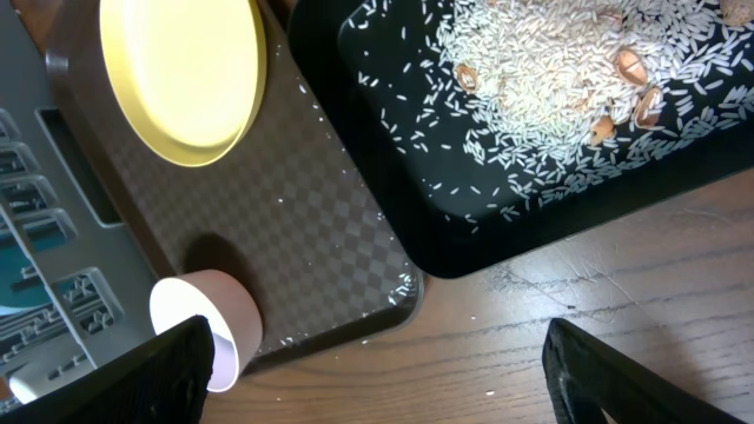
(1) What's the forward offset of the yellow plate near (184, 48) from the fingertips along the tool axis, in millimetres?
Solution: About 272 mm, forward only.
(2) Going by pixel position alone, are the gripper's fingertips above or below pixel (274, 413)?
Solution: The gripper's fingertips appear above pixel (274, 413) in the image.
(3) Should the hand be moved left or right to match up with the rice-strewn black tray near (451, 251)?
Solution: It's right for the rice-strewn black tray near (451, 251).
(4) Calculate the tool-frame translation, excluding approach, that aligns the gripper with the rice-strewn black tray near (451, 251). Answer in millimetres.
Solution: Shift 50 mm right and 56 mm down.
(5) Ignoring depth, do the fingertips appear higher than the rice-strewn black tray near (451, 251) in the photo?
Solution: No.
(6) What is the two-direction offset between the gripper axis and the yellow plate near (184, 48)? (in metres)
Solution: It's 0.160 m left and 0.062 m up.
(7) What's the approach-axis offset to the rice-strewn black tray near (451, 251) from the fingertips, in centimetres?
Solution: Around 14.3 cm to go.
